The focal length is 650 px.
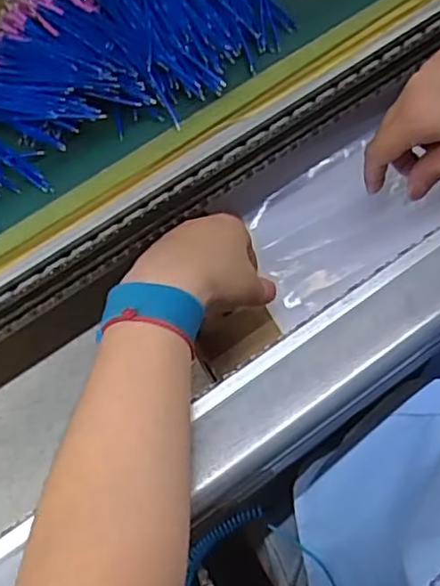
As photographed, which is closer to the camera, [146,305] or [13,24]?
[146,305]

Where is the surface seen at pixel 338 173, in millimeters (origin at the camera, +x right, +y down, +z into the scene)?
(96, -96, 535)

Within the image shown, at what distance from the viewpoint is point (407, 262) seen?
1.229ft

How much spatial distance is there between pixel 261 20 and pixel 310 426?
280 millimetres

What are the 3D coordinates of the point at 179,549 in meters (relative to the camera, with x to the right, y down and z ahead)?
(-0.017, 0.110, 0.276)

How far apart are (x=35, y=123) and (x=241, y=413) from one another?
22.5 cm

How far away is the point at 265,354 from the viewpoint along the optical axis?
35.5cm

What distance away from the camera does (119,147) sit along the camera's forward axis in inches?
16.10

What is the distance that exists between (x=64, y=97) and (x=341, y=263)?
231mm

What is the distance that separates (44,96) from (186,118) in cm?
9.0

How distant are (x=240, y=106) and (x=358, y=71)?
9.0cm

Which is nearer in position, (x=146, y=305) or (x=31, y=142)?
(x=146, y=305)

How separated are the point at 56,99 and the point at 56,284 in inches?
4.54

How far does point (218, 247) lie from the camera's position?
378 mm

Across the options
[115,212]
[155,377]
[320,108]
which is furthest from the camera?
[320,108]

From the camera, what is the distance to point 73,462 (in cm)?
28.1

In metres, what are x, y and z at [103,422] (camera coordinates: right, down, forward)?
(-0.051, 0.057, 0.286)

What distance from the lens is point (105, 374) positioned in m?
0.305

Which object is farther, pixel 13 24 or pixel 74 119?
pixel 13 24

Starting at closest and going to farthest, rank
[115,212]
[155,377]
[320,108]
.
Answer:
[155,377] → [115,212] → [320,108]

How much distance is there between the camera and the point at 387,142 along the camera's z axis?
435 mm

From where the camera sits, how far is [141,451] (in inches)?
11.13

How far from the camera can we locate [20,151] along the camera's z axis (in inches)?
16.70
